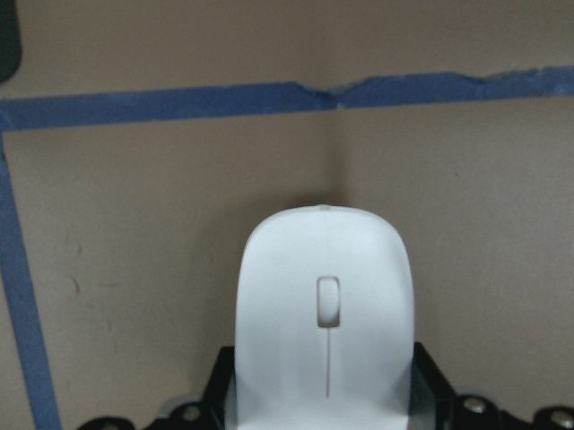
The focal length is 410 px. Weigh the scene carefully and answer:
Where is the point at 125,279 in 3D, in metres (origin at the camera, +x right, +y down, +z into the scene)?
(-0.059, 0.024, 0.147)

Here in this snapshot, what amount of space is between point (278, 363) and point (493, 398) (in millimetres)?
97

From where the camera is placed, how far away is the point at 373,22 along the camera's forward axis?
134mm

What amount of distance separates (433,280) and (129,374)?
0.12m

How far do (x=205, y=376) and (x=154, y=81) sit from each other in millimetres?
108

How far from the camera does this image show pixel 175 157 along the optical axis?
0.14 meters

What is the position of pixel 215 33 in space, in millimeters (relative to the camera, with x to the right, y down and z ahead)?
(-24, -57, 132)

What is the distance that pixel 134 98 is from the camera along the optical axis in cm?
13.4

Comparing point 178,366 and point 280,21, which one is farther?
point 178,366

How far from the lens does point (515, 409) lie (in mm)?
170

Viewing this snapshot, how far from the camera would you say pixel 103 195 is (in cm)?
14.0

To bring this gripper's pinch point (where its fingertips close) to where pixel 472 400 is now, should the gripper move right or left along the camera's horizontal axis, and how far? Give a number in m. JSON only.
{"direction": "right", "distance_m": 0.038}

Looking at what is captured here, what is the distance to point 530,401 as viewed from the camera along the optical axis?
0.17 m

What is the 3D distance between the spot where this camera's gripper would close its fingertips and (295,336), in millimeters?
35

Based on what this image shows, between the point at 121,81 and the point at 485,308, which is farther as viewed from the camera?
the point at 485,308

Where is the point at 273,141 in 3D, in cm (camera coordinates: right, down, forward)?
(-0.7, -2.4, 14.0)

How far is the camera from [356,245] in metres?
0.13

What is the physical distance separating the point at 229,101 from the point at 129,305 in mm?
81

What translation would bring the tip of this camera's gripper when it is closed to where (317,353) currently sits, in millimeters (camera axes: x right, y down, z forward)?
(-3, -15, -26)

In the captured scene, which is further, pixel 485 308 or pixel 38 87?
pixel 485 308

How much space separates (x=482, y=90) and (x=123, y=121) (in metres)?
0.12

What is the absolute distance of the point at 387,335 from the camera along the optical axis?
0.13 metres

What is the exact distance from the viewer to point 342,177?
144mm

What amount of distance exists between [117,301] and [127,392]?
0.04 m
